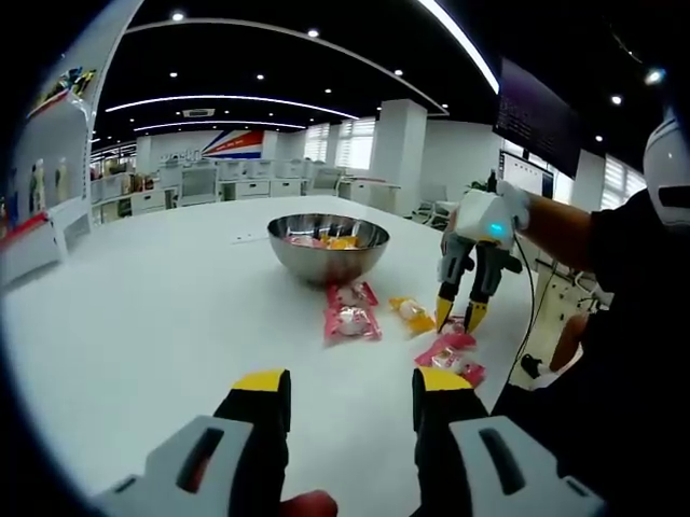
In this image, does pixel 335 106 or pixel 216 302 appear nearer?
pixel 216 302

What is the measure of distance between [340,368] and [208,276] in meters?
0.285

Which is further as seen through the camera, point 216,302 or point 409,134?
point 409,134

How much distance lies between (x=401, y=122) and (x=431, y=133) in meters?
1.277

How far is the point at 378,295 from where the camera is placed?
36.7 cm

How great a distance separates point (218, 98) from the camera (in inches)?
145.95

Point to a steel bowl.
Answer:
[327,246]

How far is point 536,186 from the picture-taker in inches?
29.21

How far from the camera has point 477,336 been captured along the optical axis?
0.286m

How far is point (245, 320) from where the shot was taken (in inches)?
10.44

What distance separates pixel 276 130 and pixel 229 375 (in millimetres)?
7663

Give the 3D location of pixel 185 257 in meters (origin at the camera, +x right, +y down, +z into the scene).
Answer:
(-0.357, -0.010, 0.393)

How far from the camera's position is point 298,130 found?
238.60 inches

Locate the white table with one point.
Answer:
(162, 312)

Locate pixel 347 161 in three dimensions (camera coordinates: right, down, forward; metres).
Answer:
(-0.126, -2.717, 5.662)

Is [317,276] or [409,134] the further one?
[409,134]

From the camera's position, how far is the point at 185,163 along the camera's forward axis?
5.174 feet

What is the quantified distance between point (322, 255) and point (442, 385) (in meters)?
0.228

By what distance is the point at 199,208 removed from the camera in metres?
0.806
